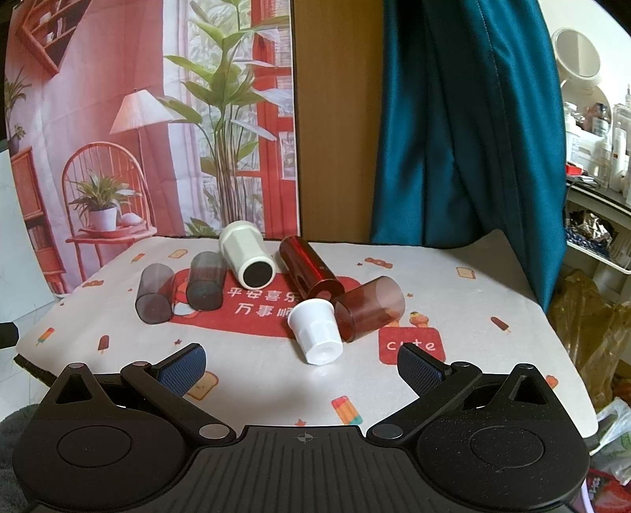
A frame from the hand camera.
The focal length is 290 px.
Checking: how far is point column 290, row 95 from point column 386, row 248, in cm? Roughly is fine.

The estimated distance from point column 386, row 248 to point column 290, row 95 is 49 centimeters.

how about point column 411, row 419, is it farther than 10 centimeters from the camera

No

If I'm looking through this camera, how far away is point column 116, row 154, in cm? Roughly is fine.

The depth of point column 116, row 154 is 75 centimeters.

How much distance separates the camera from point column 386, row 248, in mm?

The range from the camera to point column 386, row 248 is 640 millimeters.

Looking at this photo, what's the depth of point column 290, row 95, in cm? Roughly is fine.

Point column 290, row 95 has a depth from the camera of 70 centimeters.

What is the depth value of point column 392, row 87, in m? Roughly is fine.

In camera coordinates, point column 392, row 87 has a depth of 0.47 meters.

